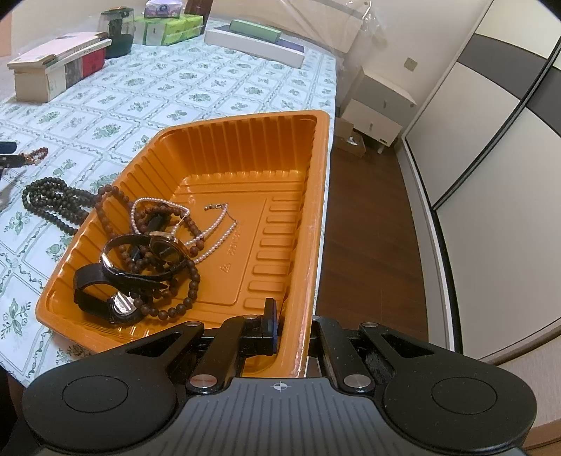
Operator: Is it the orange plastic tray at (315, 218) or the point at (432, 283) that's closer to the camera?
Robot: The orange plastic tray at (315, 218).
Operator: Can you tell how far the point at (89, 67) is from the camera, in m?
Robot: 0.400 meters.
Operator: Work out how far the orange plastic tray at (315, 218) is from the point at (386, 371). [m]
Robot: 0.096 meters.
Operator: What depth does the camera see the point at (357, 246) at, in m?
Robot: 1.078 meters.
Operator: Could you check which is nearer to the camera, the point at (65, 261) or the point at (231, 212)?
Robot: The point at (65, 261).
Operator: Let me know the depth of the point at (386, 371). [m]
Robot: 0.060 meters.
